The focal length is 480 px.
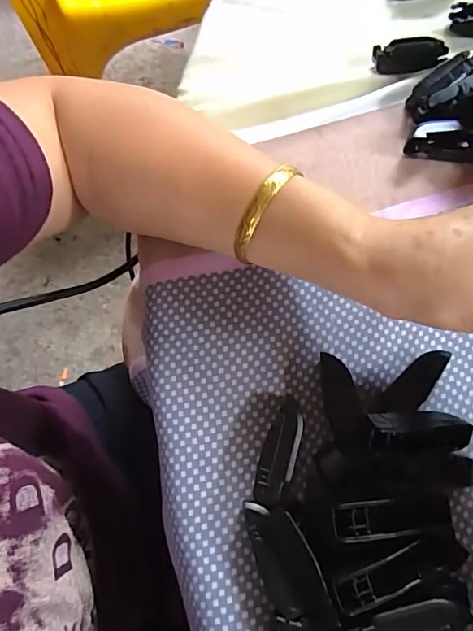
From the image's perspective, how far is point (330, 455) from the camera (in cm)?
24.6

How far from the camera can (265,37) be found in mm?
342

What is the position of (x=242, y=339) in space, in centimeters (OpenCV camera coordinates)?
(0.6, 1.4, 27.2)

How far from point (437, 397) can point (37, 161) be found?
246mm

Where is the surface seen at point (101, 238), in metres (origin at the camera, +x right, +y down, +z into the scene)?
(-0.317, -0.186, 1.193)

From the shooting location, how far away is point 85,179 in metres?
0.27

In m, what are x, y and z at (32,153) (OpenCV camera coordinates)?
(-0.100, -0.082, 0.251)

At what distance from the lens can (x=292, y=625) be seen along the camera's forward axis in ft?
0.72

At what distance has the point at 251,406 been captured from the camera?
26.4cm

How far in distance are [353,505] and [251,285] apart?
13.2 cm

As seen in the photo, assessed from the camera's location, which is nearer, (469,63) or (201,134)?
(201,134)

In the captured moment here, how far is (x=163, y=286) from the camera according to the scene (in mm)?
287

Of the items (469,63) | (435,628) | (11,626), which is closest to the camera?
(435,628)

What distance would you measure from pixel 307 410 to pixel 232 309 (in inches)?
2.82

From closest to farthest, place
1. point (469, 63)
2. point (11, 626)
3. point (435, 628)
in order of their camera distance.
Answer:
point (435, 628) < point (11, 626) < point (469, 63)

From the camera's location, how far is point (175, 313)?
28.1 cm

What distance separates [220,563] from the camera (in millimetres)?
243

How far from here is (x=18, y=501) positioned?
0.25 meters

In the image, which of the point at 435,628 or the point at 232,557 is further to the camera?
the point at 232,557

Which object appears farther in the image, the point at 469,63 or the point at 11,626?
the point at 469,63

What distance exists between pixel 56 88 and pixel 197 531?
0.819 feet

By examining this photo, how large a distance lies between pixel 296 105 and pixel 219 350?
6.83 inches

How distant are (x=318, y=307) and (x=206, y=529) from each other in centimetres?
13.3
